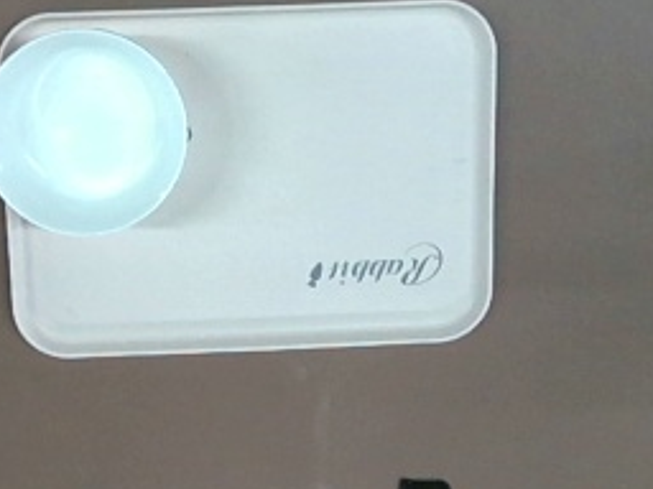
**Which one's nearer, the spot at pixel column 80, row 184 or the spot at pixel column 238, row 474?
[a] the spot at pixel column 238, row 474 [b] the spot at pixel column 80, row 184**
[b] the spot at pixel column 80, row 184

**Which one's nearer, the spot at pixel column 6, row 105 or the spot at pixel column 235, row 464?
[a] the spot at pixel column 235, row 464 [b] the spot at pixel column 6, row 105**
[b] the spot at pixel column 6, row 105

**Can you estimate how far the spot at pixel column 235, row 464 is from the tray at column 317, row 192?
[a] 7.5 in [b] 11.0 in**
[a] 7.5 in

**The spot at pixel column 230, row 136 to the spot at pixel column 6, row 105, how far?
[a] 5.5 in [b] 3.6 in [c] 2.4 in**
[a] 5.5 in

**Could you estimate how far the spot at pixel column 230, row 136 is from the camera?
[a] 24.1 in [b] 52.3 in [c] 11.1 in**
[a] 24.1 in

